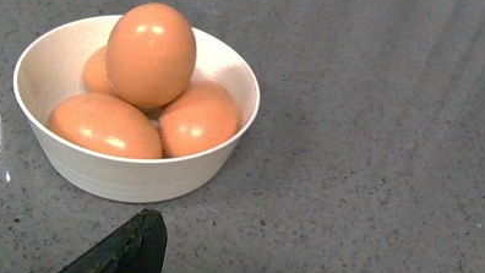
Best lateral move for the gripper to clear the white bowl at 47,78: right.
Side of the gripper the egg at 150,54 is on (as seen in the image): left
